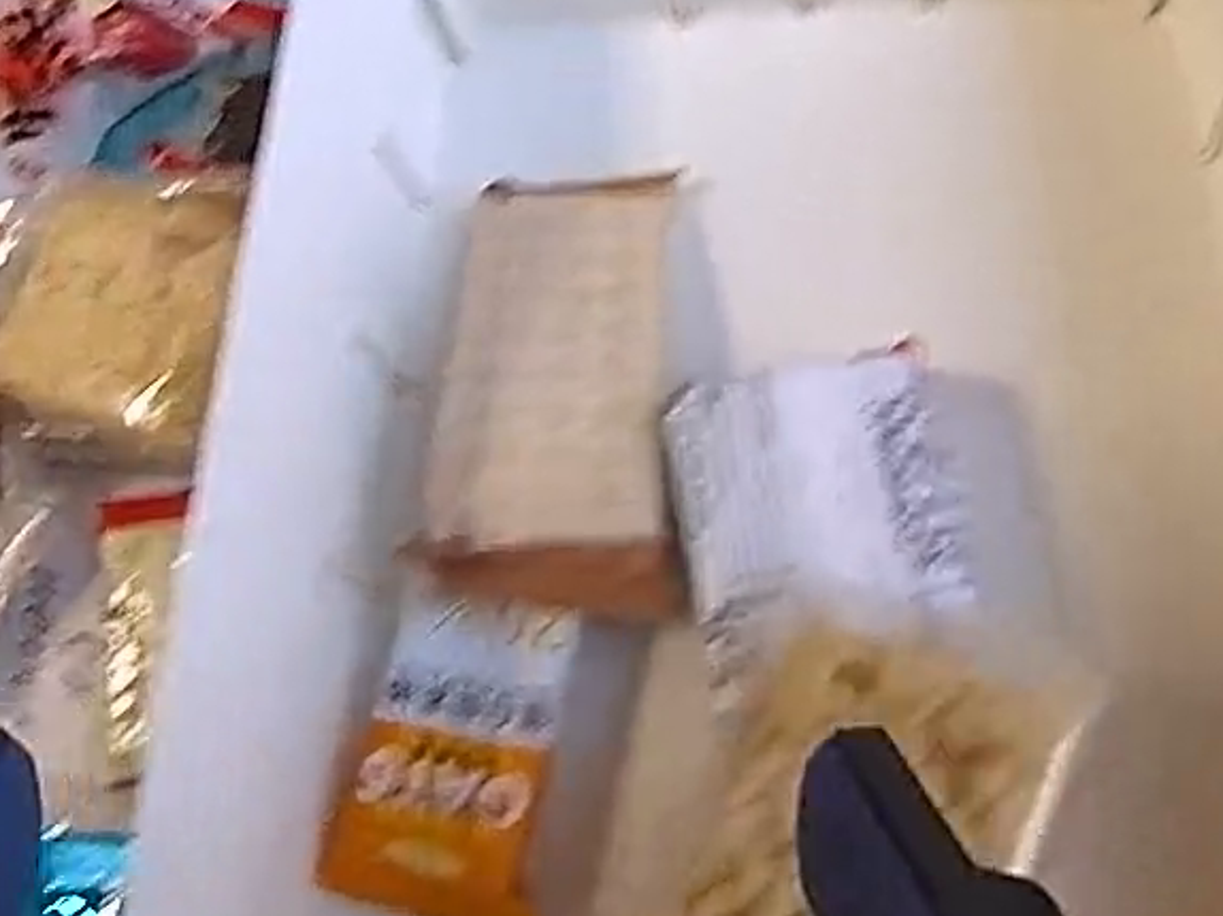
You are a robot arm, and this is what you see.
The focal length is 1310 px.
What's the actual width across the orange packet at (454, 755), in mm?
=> Approximately 45 mm
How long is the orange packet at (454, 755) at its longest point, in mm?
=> Approximately 74 mm
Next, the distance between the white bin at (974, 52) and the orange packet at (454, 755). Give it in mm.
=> Approximately 244 mm
